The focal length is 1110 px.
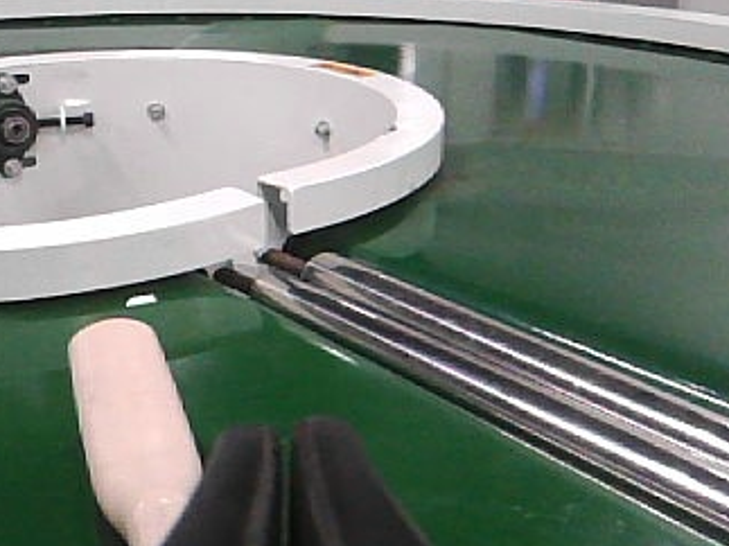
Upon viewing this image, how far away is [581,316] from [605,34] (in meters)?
0.903

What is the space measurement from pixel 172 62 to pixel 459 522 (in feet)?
2.619

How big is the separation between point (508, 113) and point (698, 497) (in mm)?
658

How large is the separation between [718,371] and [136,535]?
0.340 m

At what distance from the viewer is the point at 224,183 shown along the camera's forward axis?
1137 mm

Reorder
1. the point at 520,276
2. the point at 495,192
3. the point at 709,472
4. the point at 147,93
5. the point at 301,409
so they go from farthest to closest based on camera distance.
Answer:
the point at 147,93
the point at 495,192
the point at 520,276
the point at 301,409
the point at 709,472

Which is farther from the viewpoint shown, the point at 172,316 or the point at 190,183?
the point at 190,183

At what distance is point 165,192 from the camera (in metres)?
1.155

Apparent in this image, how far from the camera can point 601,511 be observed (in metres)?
0.457

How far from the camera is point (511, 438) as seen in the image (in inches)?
19.96

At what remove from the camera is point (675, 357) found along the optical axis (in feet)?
1.928

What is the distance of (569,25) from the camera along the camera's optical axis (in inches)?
58.46

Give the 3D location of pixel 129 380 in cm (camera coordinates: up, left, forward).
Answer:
(-4.2, 9.1, 42.9)

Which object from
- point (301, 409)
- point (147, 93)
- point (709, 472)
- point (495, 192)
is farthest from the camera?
point (147, 93)

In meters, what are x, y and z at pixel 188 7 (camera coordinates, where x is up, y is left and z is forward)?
(0.405, 0.267, 1.672)

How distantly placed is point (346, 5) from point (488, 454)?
4.062ft

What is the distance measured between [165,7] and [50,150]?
0.606m

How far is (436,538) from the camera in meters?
0.437

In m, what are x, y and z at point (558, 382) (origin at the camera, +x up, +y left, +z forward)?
(-0.053, -0.094, 0.557)

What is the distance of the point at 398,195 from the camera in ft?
2.594

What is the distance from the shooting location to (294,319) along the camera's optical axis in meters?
0.635

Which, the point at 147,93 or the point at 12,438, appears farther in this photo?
the point at 147,93

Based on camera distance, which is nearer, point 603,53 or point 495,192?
point 495,192
